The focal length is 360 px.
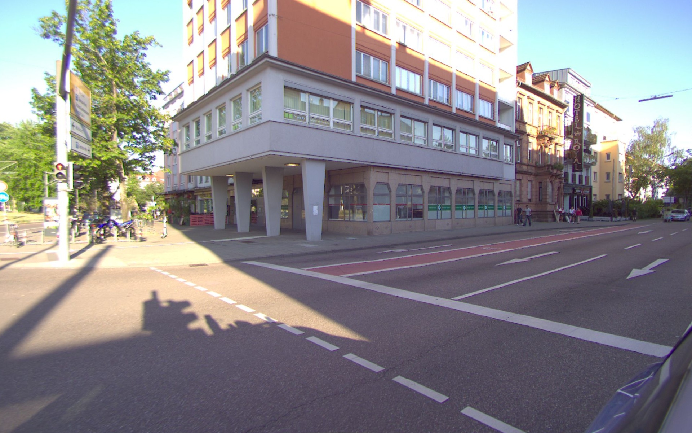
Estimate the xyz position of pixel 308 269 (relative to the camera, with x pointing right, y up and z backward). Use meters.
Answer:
(-0.90, -1.49, -9.77)

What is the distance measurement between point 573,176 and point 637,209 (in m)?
8.63

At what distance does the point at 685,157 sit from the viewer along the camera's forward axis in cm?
5089

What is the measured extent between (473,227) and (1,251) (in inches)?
1024

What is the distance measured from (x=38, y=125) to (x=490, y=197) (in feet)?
107

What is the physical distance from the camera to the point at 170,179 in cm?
5189

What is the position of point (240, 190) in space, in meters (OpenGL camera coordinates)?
(-6.85, 1.45, -24.39)

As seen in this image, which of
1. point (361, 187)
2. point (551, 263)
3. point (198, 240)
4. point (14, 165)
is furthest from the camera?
point (14, 165)

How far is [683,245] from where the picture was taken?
47.6 feet

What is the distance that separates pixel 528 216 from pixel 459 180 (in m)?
9.19

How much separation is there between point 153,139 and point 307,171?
27041 mm

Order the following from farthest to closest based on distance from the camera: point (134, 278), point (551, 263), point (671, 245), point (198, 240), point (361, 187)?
point (361, 187) > point (198, 240) > point (671, 245) > point (551, 263) > point (134, 278)

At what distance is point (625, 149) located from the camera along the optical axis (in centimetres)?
5227

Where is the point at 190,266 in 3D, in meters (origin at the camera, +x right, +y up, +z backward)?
(-4.50, -1.55, -10.66)

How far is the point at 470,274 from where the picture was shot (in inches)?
339

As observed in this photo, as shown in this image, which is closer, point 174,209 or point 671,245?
point 671,245

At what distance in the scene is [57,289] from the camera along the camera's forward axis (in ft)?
23.4

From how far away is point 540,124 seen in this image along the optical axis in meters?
36.8

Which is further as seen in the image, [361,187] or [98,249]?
[361,187]

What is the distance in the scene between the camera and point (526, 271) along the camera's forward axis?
9087 mm

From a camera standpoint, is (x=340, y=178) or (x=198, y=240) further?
(x=340, y=178)

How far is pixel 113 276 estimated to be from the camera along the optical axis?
883 cm

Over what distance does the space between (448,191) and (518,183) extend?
36.6 feet
